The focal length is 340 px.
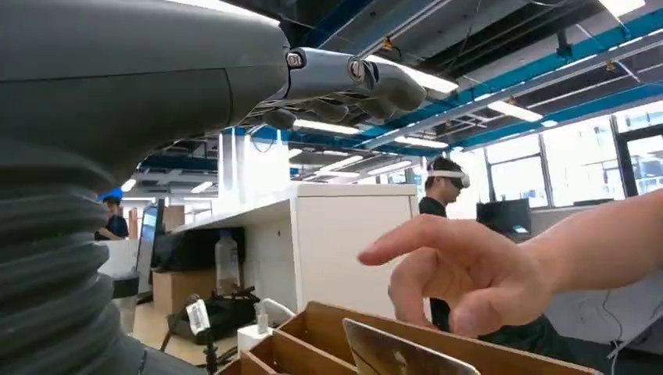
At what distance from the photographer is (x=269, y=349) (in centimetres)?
22.7
